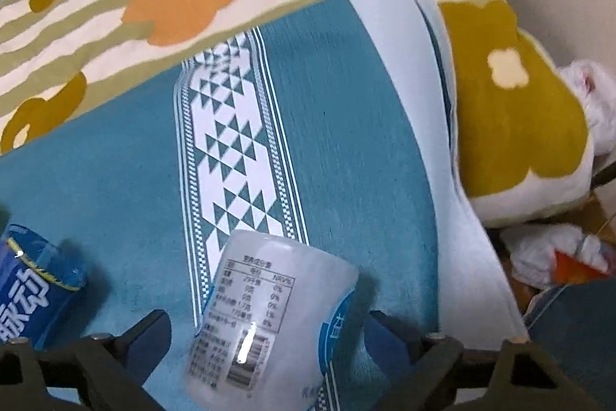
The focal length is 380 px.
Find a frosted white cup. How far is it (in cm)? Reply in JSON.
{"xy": [267, 321], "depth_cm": 13.5}
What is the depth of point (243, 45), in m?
0.261
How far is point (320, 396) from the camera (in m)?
0.174
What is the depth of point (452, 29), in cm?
31.5
